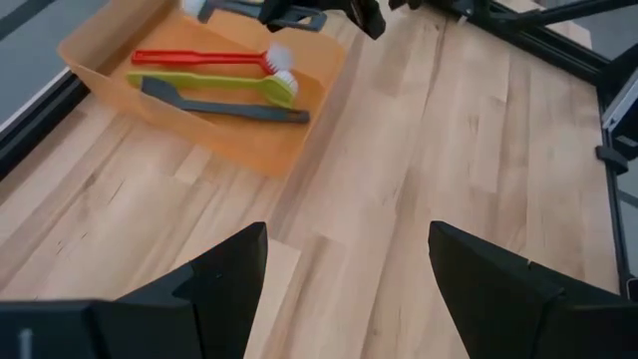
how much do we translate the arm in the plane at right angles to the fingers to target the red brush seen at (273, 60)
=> Just 7.2 centimetres to the left and 6.2 centimetres up.
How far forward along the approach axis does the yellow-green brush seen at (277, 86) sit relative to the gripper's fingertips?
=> Approximately 31.4 centimetres.
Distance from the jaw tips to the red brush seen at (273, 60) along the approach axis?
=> It's 34.0 centimetres.
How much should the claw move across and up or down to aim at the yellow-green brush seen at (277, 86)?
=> Shift 6.5 centimetres to the left and 3.1 centimetres up.
